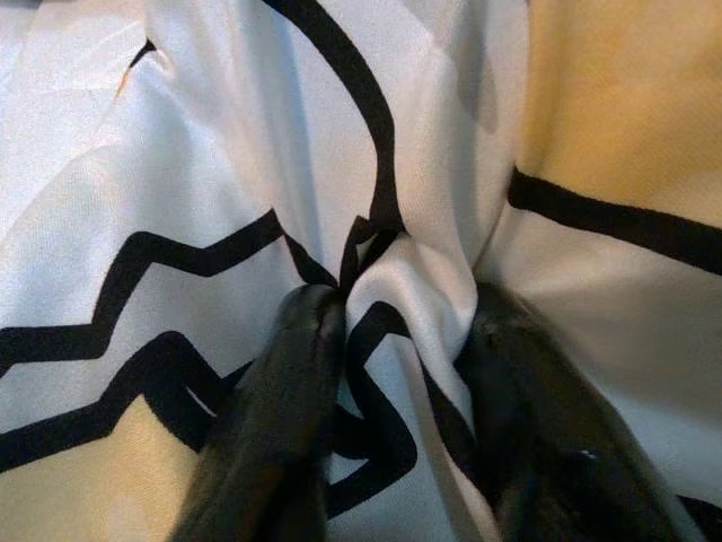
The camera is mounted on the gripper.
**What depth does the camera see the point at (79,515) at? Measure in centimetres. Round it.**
The depth is 7 cm.

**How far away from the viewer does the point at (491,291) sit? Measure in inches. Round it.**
Roughly 3 in from the viewpoint.

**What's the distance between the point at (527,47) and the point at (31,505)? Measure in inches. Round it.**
Around 4 in.

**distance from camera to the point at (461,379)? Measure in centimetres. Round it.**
Approximately 8 cm.

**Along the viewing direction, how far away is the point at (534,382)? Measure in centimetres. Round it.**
Looks like 6 cm.

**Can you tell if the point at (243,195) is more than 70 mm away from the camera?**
yes

